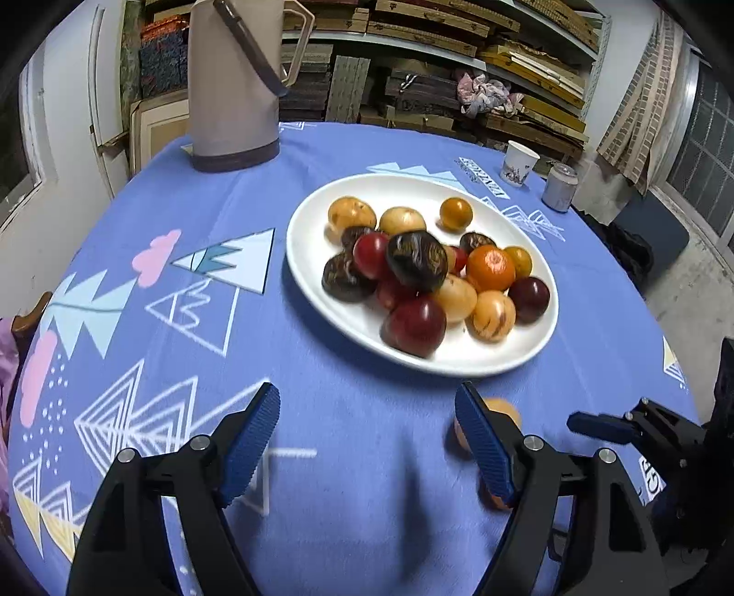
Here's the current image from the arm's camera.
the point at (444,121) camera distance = 115.3 cm
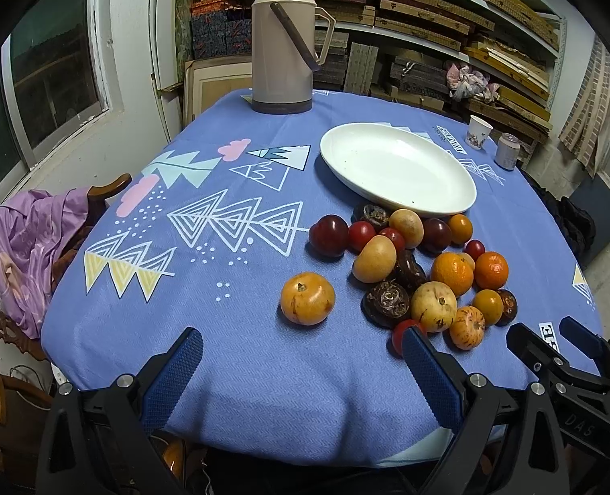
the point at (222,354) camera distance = 17.7 cm
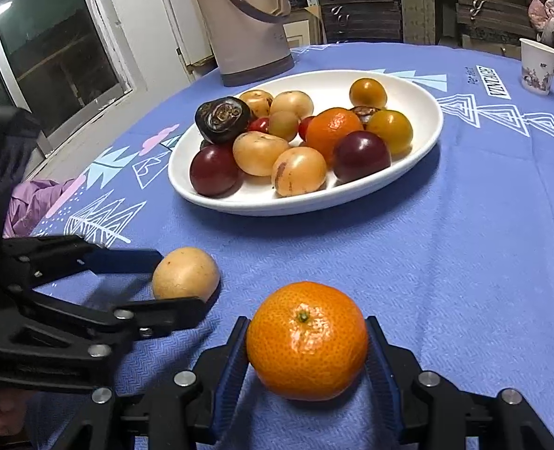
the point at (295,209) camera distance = 17.7 cm
